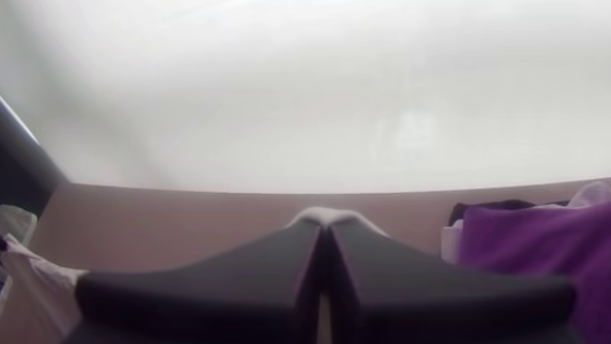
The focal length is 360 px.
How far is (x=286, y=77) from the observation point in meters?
0.481

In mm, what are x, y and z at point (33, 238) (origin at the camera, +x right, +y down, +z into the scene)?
(-654, 181, 662)

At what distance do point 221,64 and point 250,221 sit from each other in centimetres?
22.6

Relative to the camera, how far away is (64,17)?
48.2 centimetres

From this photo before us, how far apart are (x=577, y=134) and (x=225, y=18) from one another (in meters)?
0.531

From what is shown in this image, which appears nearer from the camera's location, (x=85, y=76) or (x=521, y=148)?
(x=521, y=148)

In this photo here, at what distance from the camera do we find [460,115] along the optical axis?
0.453 m

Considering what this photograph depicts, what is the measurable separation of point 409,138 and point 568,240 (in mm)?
316

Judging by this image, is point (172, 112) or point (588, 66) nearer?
point (588, 66)

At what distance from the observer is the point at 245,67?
484 mm

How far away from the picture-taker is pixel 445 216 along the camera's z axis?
0.379m

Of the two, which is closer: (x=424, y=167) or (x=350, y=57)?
(x=350, y=57)

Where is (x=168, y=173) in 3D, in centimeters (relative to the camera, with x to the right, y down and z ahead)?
(-32.1, 0.9, 79.2)

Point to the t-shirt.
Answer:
(331, 215)

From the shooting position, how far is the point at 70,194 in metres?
0.703

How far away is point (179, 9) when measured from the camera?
0.429 m

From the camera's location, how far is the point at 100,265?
52.5 centimetres

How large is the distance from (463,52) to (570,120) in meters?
0.204
